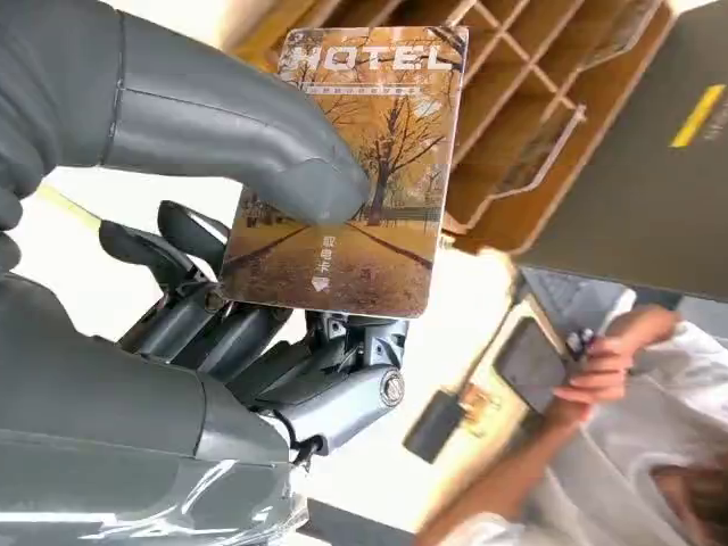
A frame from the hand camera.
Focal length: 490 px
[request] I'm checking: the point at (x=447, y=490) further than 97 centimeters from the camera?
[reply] No.
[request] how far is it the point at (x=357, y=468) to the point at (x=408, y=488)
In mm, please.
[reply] 91 millimeters.
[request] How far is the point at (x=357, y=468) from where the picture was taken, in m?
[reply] 0.459 meters.
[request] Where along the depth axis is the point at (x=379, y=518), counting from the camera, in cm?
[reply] 50.1 centimeters.
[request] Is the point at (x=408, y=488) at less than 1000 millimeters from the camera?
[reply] Yes.
